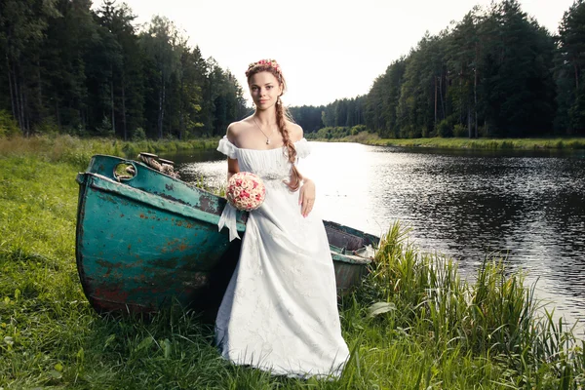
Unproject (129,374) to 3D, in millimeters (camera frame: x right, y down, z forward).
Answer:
(-932, 1027, 2488)

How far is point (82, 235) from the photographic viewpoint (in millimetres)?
2490

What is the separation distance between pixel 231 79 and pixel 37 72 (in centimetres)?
4874

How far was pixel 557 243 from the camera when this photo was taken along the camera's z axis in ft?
28.0

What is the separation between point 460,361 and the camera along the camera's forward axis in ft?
11.8

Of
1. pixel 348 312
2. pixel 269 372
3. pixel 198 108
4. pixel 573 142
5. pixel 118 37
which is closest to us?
pixel 269 372

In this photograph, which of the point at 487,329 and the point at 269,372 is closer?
the point at 269,372

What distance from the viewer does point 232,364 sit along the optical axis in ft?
8.71

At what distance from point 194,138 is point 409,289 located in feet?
157

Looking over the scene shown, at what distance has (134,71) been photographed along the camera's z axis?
124ft

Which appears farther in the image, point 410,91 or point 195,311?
point 410,91

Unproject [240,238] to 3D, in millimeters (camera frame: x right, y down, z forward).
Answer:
(-349, 290, 2914)

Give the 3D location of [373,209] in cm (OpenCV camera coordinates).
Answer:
(228, 40, 1220)

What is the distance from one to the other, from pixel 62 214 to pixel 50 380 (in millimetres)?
4984

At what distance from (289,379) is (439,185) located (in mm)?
14768

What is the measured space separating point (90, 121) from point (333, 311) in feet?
127

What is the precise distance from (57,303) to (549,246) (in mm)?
8409

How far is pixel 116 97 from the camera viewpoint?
3694 cm

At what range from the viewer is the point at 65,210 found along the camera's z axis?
7.01 m

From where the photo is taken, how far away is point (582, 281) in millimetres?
6340

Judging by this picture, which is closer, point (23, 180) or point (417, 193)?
point (23, 180)

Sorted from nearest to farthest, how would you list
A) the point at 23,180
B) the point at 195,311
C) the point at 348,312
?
the point at 195,311 < the point at 348,312 < the point at 23,180

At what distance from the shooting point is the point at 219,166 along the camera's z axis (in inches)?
926
